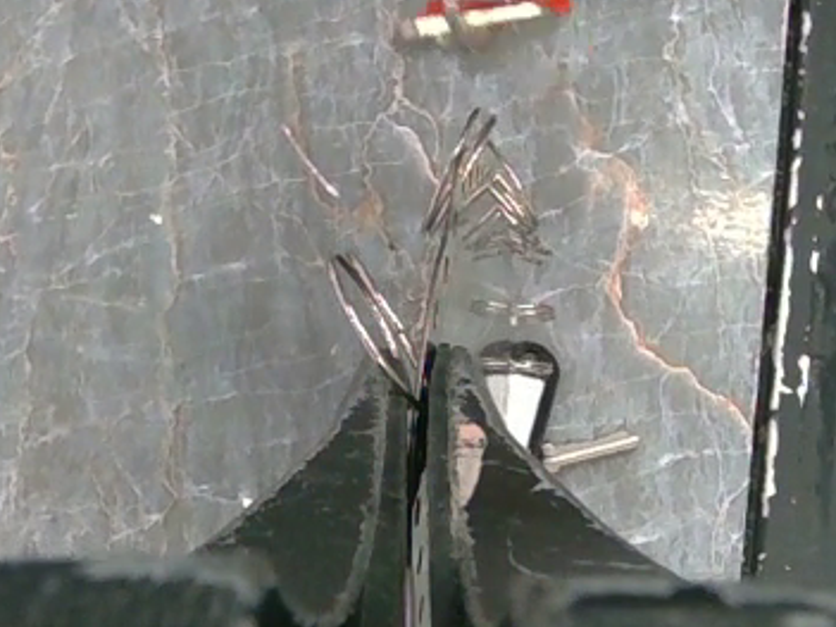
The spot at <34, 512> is 0.0 cm above the table.
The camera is 33.9 cm above the table.
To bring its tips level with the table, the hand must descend 19.2 cm.
